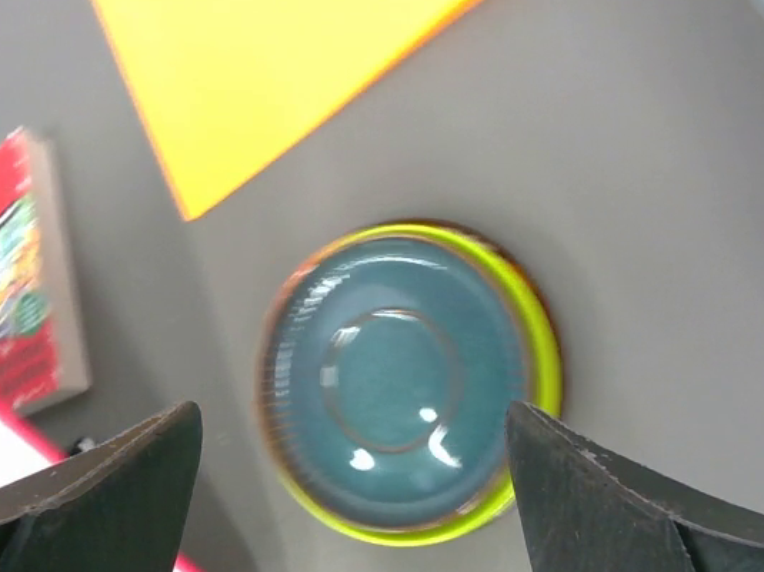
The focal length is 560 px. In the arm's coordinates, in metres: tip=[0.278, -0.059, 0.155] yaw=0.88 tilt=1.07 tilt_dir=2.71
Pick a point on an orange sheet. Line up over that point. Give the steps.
Orange sheet: pixel (234, 72)
Going straight down, the gripper lands at: (464, 414)
Gap right in the picture ≈ -0.146 m
Gap up in the picture ≈ 0.216 m
Picture right, in the arm's axes = (cos(yaw), sin(yaw)) = (cos(0.88), sin(0.88)) = (0.637, 0.771)
Picture up, in the arm's axes = (-sin(yaw), cos(yaw)) = (-0.771, 0.637)
Move = gap right × picture right + gap up × picture up = -0.146 × (0.637, 0.771) + 0.216 × (-0.771, 0.637) = (-0.260, 0.025) m
New position = tip + move = (0.278, -0.059) + (-0.260, 0.025) = (0.018, -0.034) m
Distance to move = √((-0.260)² + 0.025²) = 0.261 m
Lined up before the move (within 0.02 m)? 0.261 ≥ 0.02, so no
